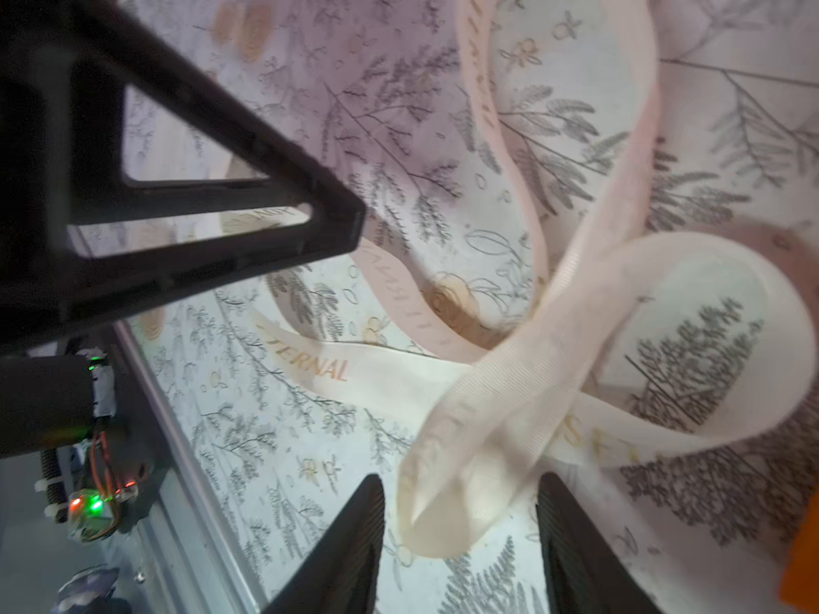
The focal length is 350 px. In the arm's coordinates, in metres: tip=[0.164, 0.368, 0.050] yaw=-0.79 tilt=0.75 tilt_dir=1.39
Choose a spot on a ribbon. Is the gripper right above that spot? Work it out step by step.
Ribbon: pixel (507, 382)
Spot straight below the gripper: (488, 470)
Error right in the picture ≈ 0.010 m
Error up in the picture ≈ 0.028 m
Picture right, in the arm's axes = (cos(yaw), sin(yaw)) = (cos(-0.79), sin(-0.79)) = (0.704, -0.710)
Picture up, in the arm's axes = (-sin(yaw), cos(yaw)) = (0.710, 0.704)
Move = error right × picture right + error up × picture up = 0.010 × (0.704, -0.710) + 0.028 × (0.710, 0.704) = (0.027, 0.013) m
Target = tip + move = (0.164, 0.368) + (0.027, 0.013) = (0.191, 0.381) m
Length of the move = √(0.027² + 0.013²) = 0.030 m
Lined up (within 0.02 m)? 0.030 ≥ 0.02, so no
